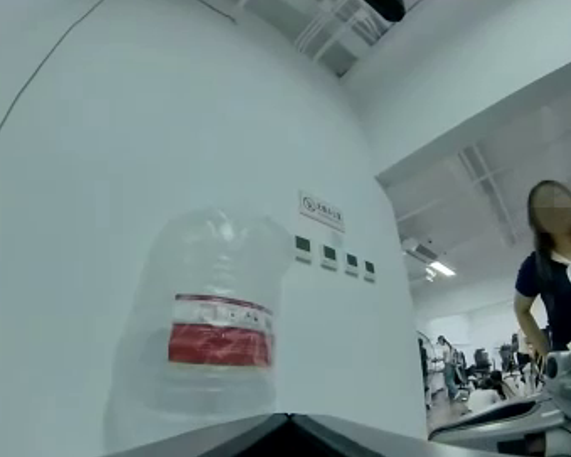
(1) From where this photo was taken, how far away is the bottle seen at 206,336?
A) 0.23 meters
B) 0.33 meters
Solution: B) 0.33 meters
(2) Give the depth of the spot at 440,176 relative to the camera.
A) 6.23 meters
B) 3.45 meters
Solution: B) 3.45 meters
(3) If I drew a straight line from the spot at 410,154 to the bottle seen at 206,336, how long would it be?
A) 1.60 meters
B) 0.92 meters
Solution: A) 1.60 meters
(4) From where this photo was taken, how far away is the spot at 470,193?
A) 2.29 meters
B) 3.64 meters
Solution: B) 3.64 meters
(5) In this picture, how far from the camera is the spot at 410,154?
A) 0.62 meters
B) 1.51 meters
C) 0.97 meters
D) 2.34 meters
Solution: B) 1.51 meters
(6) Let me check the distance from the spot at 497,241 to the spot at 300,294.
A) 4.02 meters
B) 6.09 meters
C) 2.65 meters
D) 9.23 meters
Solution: B) 6.09 meters
